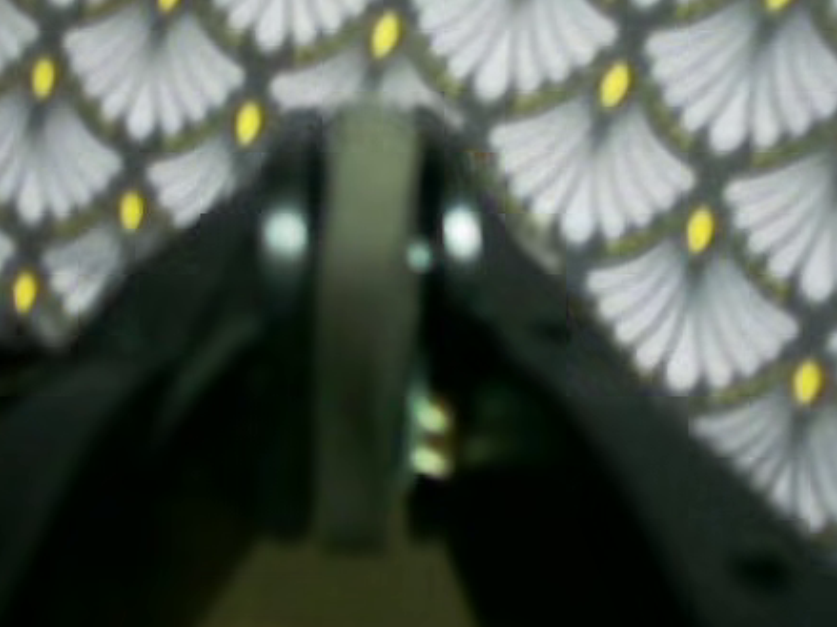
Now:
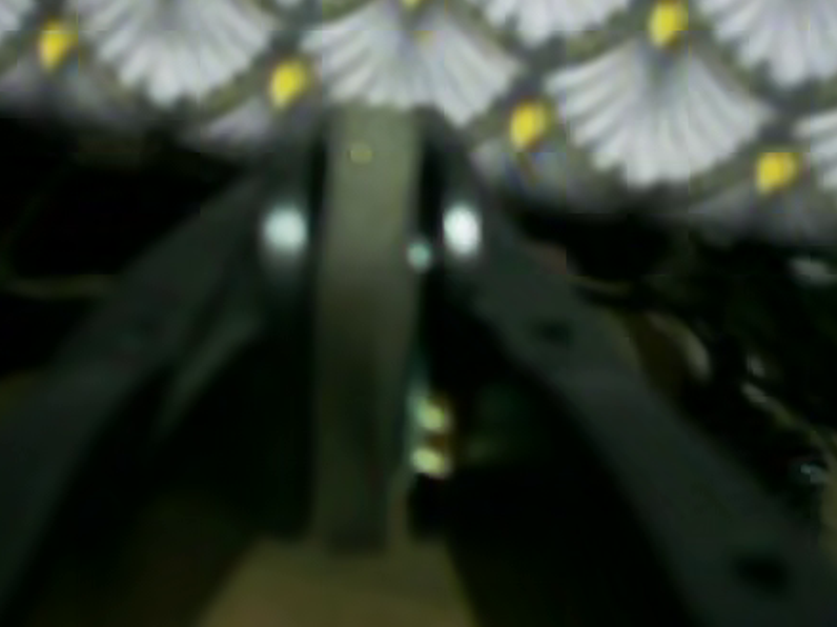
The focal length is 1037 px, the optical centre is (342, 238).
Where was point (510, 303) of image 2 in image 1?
on the gripper
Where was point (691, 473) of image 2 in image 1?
on the gripper
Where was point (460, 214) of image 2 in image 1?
on the gripper
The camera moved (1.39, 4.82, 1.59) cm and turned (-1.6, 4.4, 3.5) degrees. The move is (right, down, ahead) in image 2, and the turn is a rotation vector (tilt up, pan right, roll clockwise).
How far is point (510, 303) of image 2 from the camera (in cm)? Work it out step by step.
Match in image 1: it moves with the camera, so can't triangulate
Depth ≈ 9.0 cm
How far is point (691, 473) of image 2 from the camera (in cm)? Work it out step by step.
Match in image 1: it moves with the camera, so can't triangulate
Depth ≈ 7.1 cm
